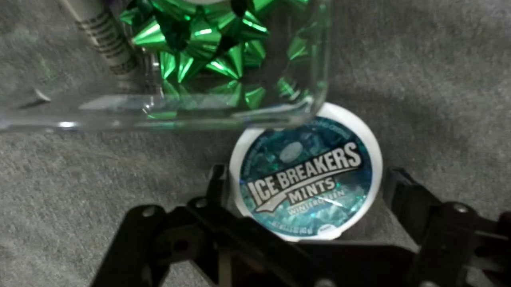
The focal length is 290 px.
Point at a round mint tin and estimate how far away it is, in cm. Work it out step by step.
Position in the image: (306, 168)
Edges: (235, 202), (380, 153)
Span in the image = √((380 − 235)² + (202 − 153)²) = 153 px
Real span ≈ 7.9 cm
Depth = focal length × real span / span in the image = 290 × 7.9 / 153 = 15.0 cm
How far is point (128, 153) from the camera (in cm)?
16.8
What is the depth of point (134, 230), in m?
0.096
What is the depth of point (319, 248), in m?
0.094
